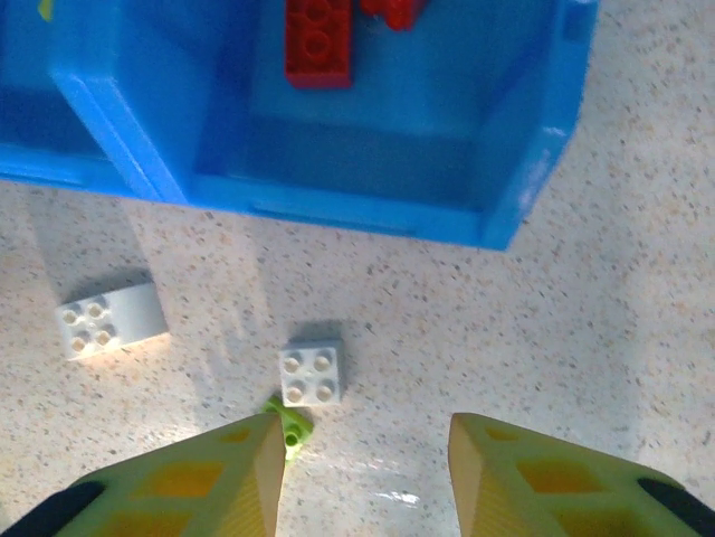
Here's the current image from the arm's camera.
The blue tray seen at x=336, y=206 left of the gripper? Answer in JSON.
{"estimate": true}
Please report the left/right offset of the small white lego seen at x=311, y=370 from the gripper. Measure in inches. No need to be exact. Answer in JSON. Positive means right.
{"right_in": -1}
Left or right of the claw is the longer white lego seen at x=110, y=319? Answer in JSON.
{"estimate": "left"}
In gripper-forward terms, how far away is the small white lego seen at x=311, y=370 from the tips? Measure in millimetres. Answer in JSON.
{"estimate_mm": 118}
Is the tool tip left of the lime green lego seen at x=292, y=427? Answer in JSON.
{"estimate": false}
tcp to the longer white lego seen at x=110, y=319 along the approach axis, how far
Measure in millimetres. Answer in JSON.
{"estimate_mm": 138}
